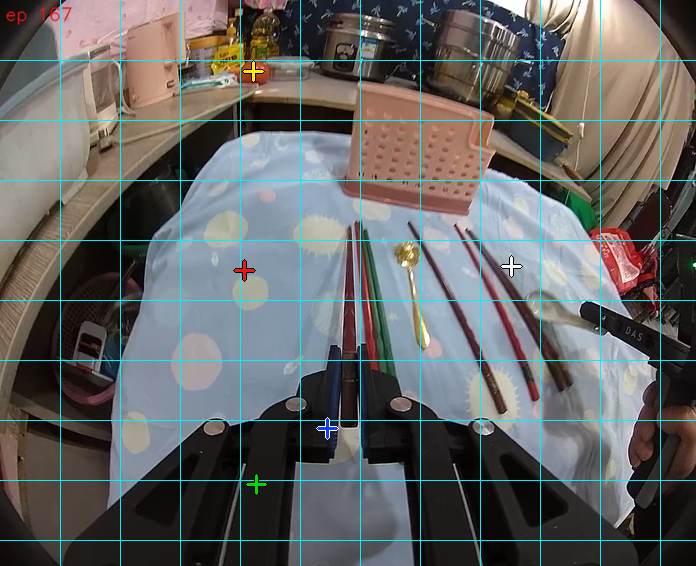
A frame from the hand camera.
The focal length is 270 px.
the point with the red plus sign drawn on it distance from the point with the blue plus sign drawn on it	20.3 centimeters.
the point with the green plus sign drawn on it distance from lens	4.2 centimeters.
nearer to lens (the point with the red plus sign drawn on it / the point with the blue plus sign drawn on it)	The point with the blue plus sign drawn on it.
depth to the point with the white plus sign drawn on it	30.2 centimeters.
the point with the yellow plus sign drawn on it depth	54.6 centimeters.
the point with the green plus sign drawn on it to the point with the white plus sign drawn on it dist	35.4 centimeters.
